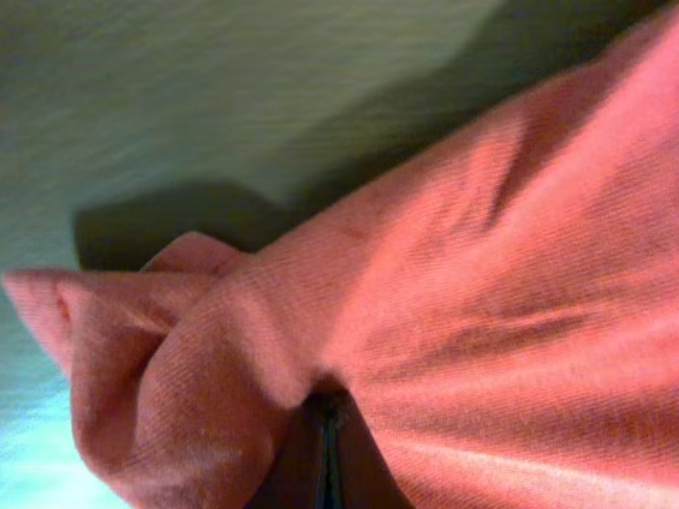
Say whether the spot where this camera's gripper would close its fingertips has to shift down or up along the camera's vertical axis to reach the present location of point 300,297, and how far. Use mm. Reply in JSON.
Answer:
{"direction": "up", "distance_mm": 26}

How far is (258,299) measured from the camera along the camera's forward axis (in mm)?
83

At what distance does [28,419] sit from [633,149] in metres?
0.139

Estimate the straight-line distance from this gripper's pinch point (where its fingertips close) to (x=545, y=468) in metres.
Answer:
0.046

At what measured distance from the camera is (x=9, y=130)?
0.284 feet

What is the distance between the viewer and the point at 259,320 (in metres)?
0.084

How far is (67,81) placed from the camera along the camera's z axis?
0.084 m

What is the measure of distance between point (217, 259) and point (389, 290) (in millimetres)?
34

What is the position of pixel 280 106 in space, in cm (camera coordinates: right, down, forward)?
(-1.1, -2.7, 8.4)

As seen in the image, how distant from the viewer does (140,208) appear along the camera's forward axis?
9.0 cm

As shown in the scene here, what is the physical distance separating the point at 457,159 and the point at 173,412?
0.230ft

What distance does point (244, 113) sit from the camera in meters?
0.084

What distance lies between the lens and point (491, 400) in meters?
0.094

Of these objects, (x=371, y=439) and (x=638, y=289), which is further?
(x=638, y=289)

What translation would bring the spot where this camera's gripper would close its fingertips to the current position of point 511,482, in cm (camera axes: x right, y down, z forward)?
(3.9, 1.5, 0.2)

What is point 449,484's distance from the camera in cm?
9.8

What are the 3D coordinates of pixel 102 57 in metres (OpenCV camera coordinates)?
(-0.043, -0.036, 0.083)

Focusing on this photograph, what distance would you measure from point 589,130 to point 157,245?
0.084 m

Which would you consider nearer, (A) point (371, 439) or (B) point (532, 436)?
(A) point (371, 439)

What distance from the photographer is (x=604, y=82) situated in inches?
3.22

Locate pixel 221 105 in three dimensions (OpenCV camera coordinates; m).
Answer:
(-0.022, -0.027, 0.084)

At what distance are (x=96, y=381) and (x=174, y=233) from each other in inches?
1.26

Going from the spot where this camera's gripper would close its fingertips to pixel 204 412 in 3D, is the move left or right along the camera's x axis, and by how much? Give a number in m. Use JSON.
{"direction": "left", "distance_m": 0.023}

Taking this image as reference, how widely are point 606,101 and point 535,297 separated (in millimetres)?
38
